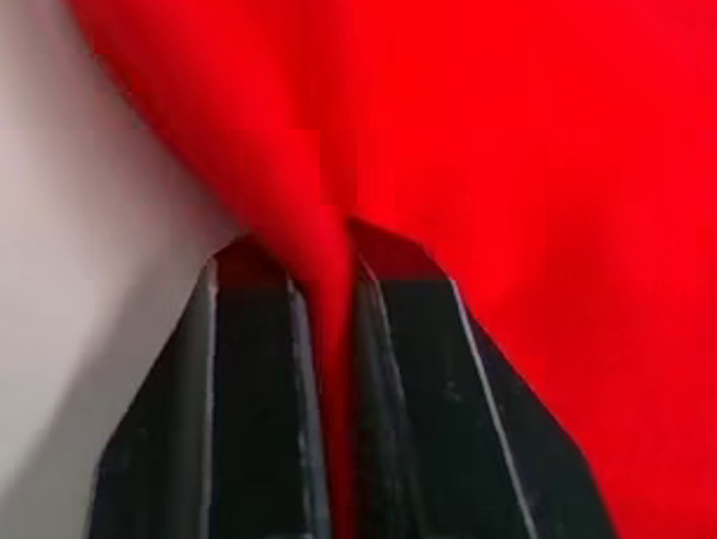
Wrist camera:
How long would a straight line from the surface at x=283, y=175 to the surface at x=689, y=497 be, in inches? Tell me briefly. The 3D distance between the surface at x=283, y=175 and the surface at x=689, y=497 comes to 2.0 in.
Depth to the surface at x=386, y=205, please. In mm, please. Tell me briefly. The estimated depth of the surface at x=386, y=205 from the camera is 97 mm.
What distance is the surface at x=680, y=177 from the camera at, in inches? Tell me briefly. From the viewpoint of this photo, the surface at x=680, y=177 is 4.6 in away.
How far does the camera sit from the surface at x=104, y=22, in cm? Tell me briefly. The range from the camera to the surface at x=104, y=22 is 9.9 cm.
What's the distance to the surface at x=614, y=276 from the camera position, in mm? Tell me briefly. The distance from the camera to the surface at x=614, y=276 is 105 mm.
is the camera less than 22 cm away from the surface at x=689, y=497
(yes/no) yes
